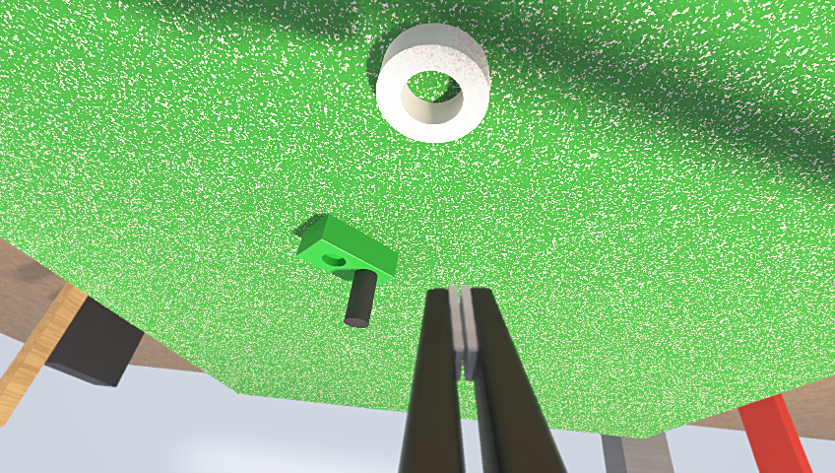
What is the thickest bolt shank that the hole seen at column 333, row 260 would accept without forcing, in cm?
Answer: 2.1 cm.
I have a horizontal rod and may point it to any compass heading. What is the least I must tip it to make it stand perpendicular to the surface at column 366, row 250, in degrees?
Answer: 0 degrees.
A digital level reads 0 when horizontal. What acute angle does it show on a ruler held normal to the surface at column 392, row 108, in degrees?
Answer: 90 degrees.
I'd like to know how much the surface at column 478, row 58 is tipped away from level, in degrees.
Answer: 89 degrees.
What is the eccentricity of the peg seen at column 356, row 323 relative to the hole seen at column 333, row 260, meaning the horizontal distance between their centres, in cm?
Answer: 3.2 cm.
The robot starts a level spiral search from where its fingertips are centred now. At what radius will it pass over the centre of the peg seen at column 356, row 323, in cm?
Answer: 21.4 cm.
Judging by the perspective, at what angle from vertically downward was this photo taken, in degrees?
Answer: 55 degrees.
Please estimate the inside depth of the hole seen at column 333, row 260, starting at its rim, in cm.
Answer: 0.8 cm.
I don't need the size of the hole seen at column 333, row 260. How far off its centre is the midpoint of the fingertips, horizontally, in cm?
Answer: 20.6 cm.
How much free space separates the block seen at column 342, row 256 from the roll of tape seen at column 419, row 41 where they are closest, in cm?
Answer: 12.3 cm.
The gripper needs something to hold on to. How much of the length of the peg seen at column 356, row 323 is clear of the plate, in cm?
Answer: 4.5 cm.
